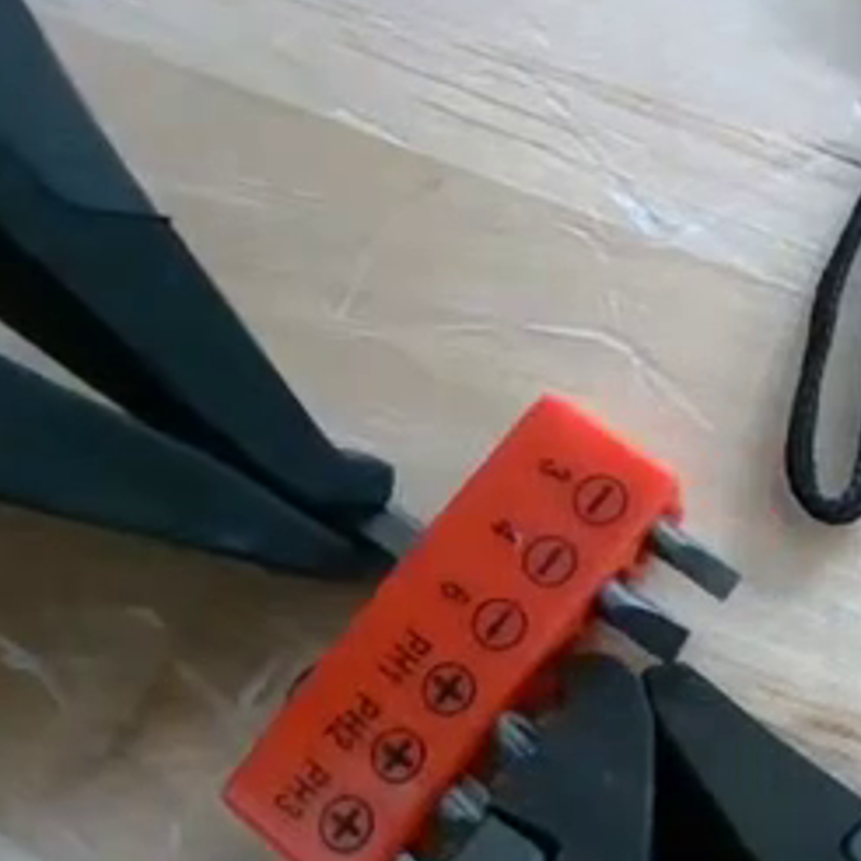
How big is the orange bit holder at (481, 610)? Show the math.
Physical size ≈ 4.9 cm
Edges: (287, 855), (617, 438)
Size in the image = √((617 - 287)² + (855 - 438)²) = 532 px
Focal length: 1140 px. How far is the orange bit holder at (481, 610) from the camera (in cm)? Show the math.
Depth = focal length × physical size / size in the image = 1140 × 4.9 / 532 = 10.5 cm
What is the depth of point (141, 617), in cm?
12.1
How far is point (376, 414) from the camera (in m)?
0.125
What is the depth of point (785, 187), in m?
0.128
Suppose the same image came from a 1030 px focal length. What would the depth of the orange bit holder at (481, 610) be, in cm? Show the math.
Depth = focal length × physical size / size in the image = 1030 × 4.9 / 532 = 9.5 cm
